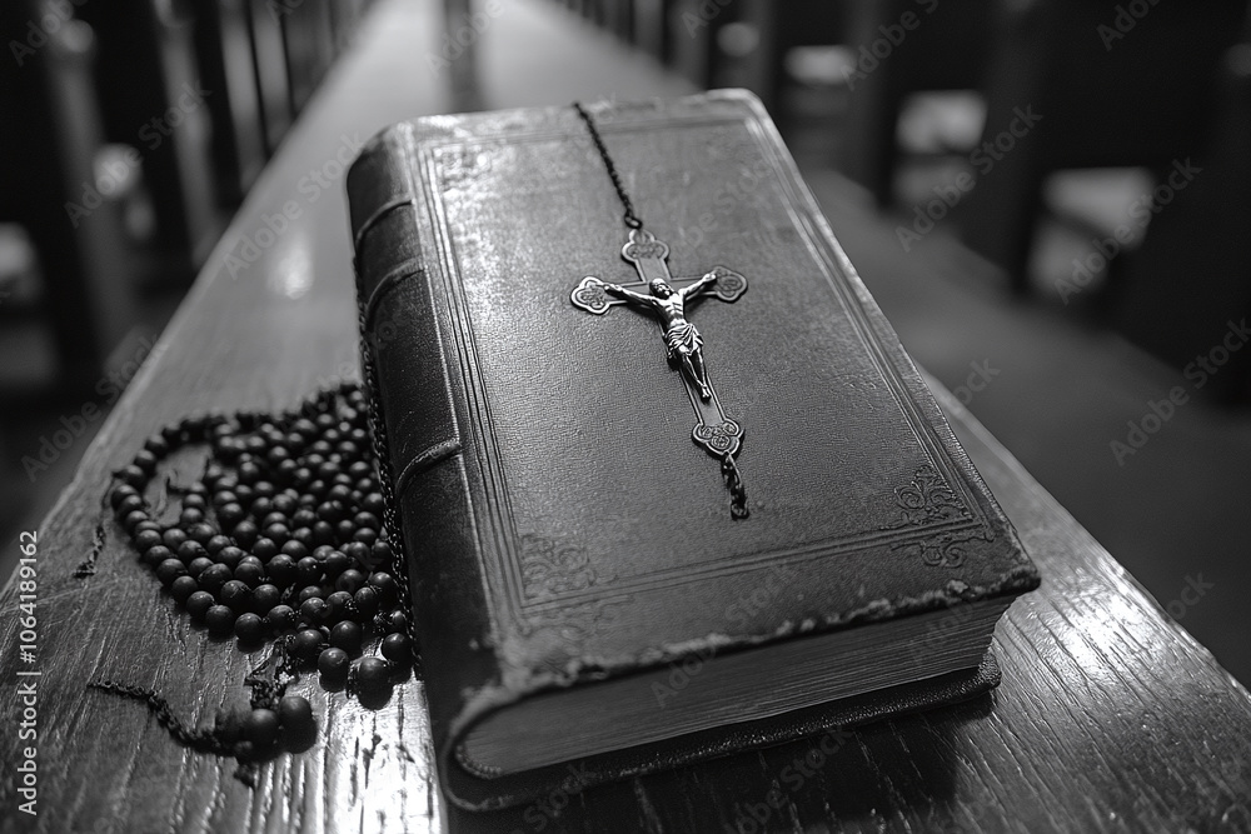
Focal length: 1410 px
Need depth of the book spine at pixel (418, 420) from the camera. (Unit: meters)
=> Its depth is about 0.32 meters.
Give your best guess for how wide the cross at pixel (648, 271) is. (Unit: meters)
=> I'd say 0.04 meters.
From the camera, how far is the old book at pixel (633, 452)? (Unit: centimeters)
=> The old book at pixel (633, 452) sits about 31 centimeters away.
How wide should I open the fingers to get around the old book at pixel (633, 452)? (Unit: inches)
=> Probably around 6 inches.
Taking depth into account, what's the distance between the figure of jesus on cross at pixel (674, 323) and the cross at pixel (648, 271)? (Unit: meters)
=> My estimate is 0.02 meters.
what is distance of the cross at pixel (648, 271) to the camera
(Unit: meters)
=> The depth is 0.35 meters.
